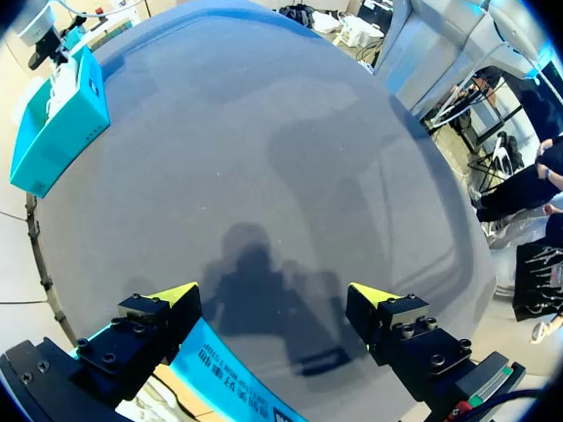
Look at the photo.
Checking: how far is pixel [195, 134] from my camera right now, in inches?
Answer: 13.3 in
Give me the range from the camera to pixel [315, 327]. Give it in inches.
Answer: 11.3 in
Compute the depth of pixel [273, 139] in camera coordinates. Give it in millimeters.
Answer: 352 mm
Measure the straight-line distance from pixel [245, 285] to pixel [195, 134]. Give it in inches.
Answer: 10.9 in
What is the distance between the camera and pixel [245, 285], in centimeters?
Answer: 29.2 cm
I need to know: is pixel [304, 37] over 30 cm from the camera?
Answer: yes
